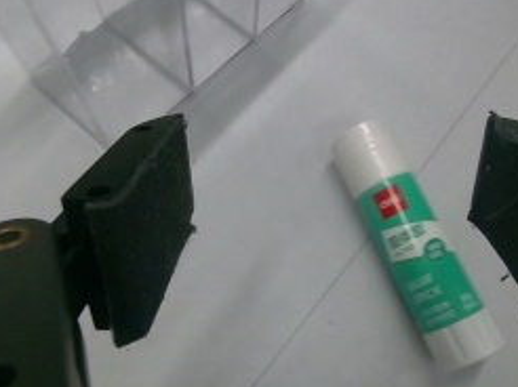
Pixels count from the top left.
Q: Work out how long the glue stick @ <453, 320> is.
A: approximately 9 centimetres
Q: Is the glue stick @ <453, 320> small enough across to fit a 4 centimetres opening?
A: yes
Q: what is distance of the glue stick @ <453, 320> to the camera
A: approximately 16 centimetres
